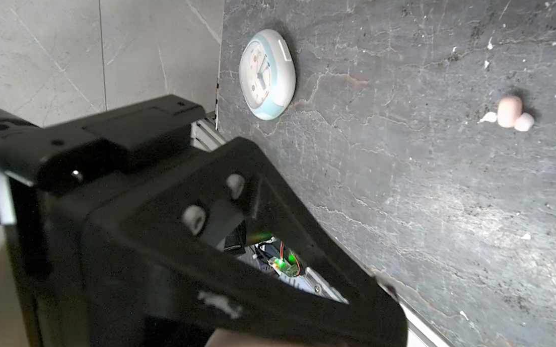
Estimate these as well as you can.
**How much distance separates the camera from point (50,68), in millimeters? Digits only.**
578

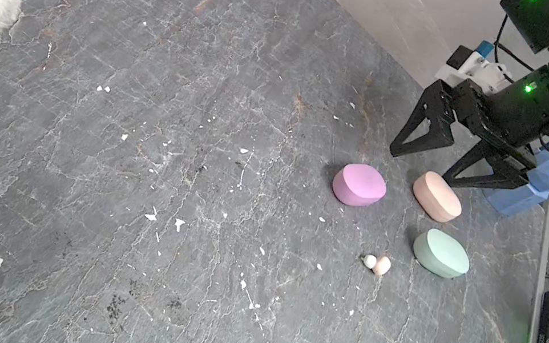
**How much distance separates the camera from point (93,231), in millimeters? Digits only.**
280

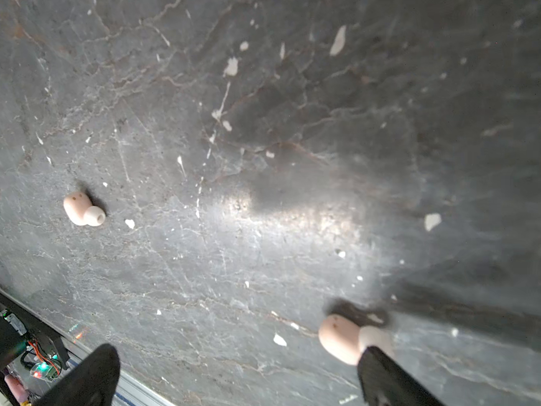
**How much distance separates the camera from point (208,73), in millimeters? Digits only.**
100

